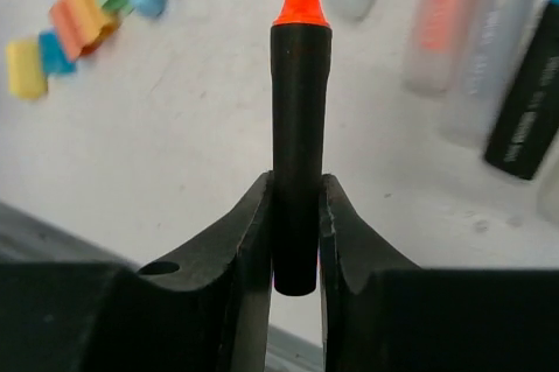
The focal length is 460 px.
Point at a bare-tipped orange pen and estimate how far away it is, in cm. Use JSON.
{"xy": [301, 34], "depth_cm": 10.8}
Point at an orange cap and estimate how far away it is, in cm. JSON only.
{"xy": [301, 8], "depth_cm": 10.9}
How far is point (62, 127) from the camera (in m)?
0.353
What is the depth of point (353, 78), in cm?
23.9
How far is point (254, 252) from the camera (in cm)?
8.9
